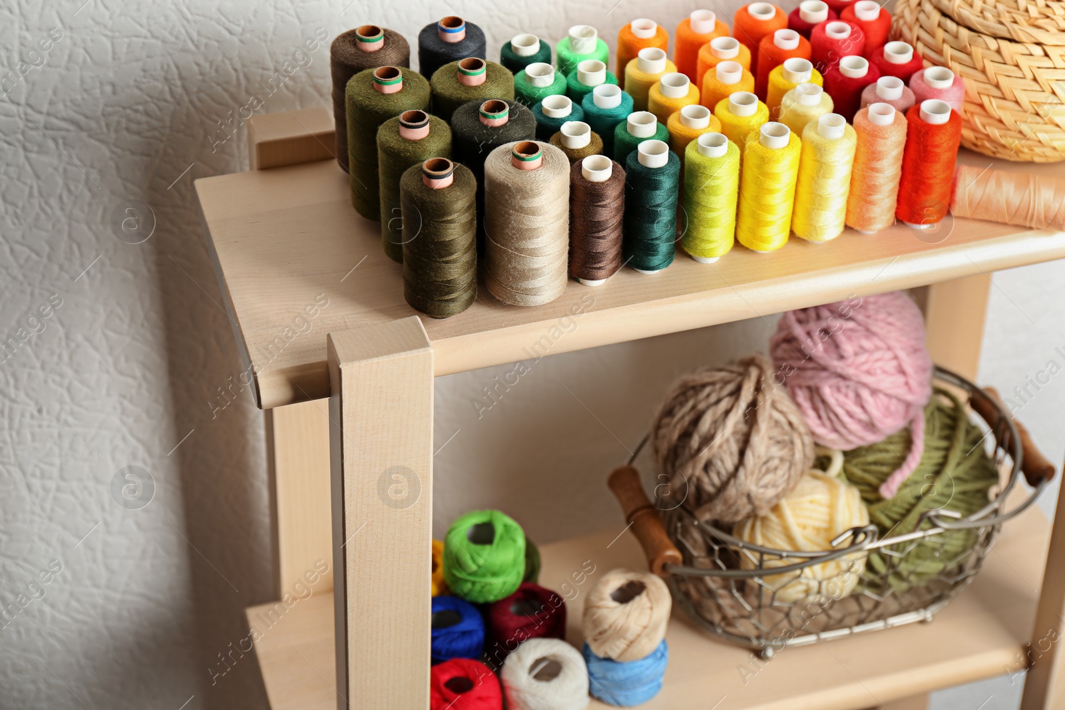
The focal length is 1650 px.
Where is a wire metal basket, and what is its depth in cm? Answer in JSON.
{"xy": [825, 603], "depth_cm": 117.4}
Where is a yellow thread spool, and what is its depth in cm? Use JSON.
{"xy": [768, 187], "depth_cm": 95.3}
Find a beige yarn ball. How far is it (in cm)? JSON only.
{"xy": [732, 441], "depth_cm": 110.4}
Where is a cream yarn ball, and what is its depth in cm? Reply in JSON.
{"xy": [809, 534], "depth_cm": 113.1}
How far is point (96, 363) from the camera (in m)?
1.168
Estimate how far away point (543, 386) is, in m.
1.296
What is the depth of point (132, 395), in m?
1.191
